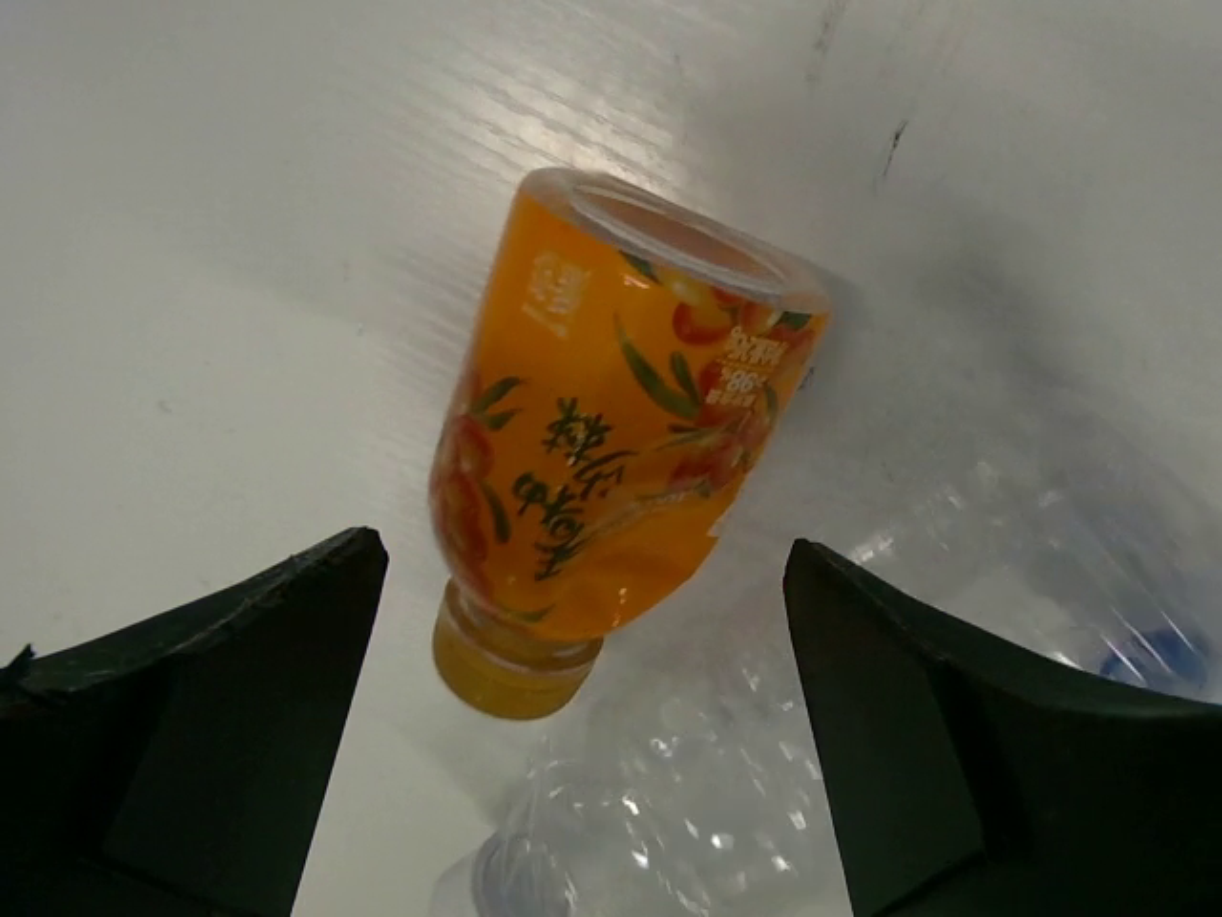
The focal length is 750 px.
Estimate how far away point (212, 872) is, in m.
0.089
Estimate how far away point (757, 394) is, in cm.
13.2
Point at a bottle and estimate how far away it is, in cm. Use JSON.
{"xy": [642, 344], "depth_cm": 12.0}
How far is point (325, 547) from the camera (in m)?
0.131
